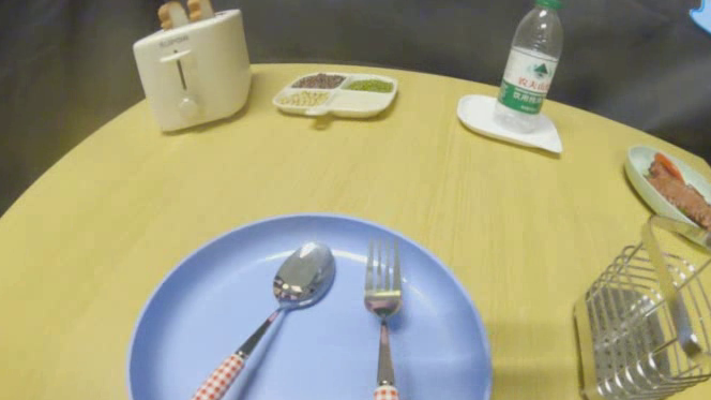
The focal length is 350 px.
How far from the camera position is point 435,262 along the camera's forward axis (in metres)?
0.220

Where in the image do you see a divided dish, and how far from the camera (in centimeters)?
(336, 94), 46.6 centimeters

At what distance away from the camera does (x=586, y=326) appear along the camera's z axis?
0.189 m

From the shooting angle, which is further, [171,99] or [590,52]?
[590,52]

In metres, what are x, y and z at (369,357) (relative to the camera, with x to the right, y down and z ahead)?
(0.007, 0.108, 0.191)

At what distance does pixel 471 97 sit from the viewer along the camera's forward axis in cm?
49.3

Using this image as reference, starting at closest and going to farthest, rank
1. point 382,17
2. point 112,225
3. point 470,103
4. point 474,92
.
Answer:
point 112,225 < point 470,103 < point 474,92 < point 382,17

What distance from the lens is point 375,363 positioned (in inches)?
7.41

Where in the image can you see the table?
[53, 225]

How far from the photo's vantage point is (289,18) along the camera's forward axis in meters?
0.655

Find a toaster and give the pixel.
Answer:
(193,70)

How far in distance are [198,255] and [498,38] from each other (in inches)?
25.77

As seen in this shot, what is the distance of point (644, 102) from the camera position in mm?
527

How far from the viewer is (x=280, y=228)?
0.253 metres

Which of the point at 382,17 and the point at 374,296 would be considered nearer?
the point at 374,296

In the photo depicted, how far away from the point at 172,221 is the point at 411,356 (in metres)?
0.251

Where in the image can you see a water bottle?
[531, 64]

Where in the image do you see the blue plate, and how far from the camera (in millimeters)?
[203, 300], 219 millimeters

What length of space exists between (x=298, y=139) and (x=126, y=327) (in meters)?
0.285

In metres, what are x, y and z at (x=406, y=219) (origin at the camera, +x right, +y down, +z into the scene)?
(0.043, 0.018, 0.295)

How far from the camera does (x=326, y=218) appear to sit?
25.4cm

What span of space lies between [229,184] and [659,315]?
41.7 cm
